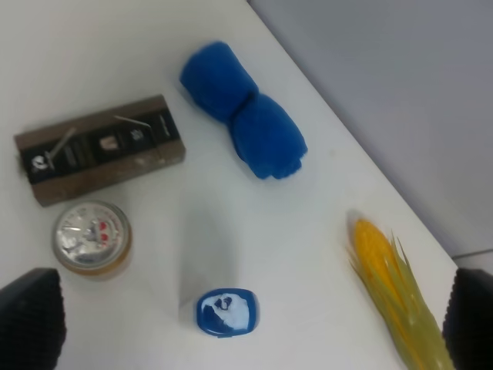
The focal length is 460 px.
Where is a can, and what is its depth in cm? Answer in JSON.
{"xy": [91, 233], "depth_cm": 39.3}
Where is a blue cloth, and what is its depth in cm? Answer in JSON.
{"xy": [267, 139], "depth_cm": 48.9}
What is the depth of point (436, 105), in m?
0.437
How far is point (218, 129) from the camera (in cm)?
53.5
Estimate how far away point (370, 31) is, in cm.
45.1
